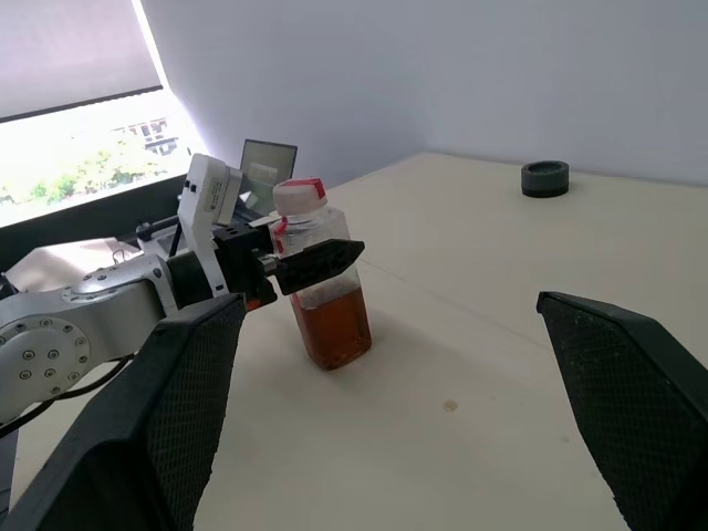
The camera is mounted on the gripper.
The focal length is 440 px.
<question>Is the bottle at pixel (325, 287) less than 830 mm out from the lens? Answer yes or no.</question>
<answer>yes</answer>
<question>Distance of the drink at pixel (331, 326) from the lens? I need it in mm. Answer in a sentence.</question>
<answer>The depth is 354 mm.</answer>
<question>Say the depth of the surface at (30, 453). I need it in mm. Tell me briefly.</question>
<answer>352 mm or so.</answer>
